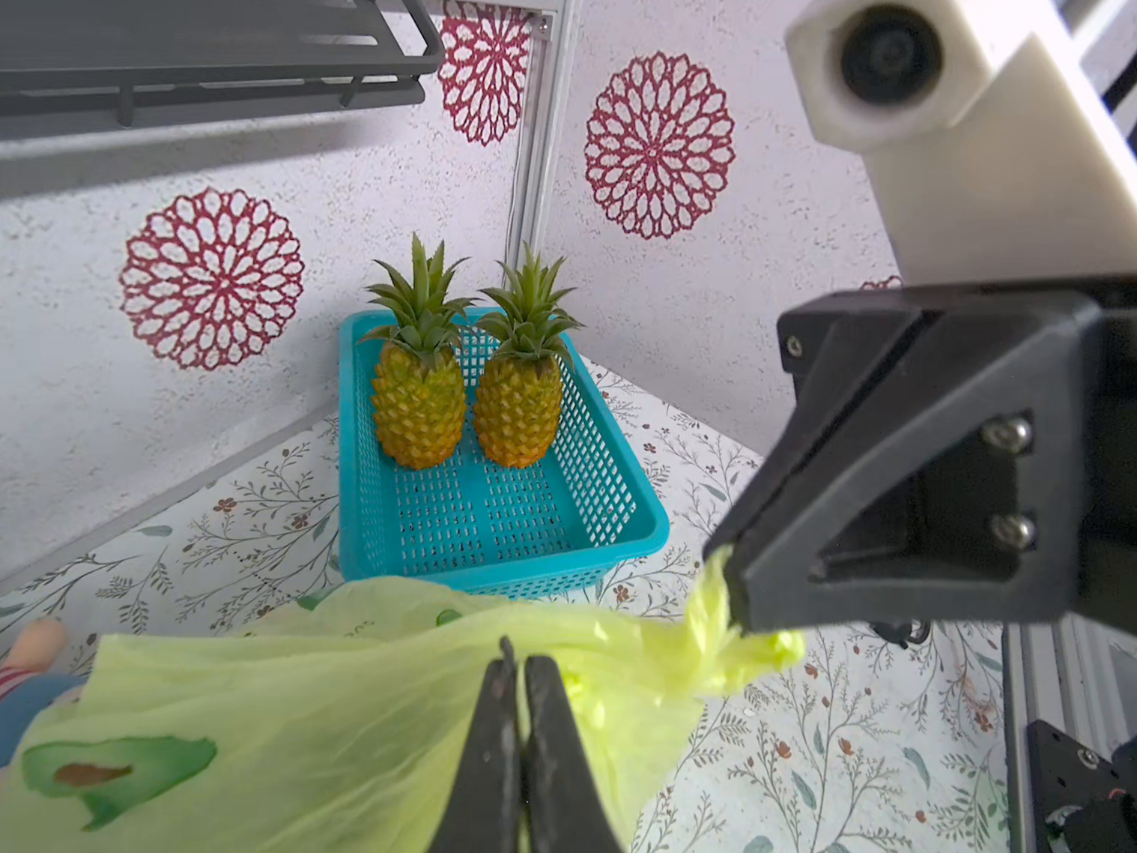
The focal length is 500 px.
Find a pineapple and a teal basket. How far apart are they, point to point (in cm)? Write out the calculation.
Pineapple: pixel (520, 386), depth ≈ 51.2 cm
Teal basket: pixel (475, 526), depth ≈ 51.3 cm
Offset across the image ≈ 14.1 cm
Depth offset = 51.3 − 51.2 = 0.1 cm
Straight-line distance = √(offset across the image² + depth offset²) = √(14.1² + 0.1²) = 14.1 cm
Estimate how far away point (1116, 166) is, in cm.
9.6
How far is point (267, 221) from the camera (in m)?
0.475
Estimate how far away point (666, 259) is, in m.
0.707
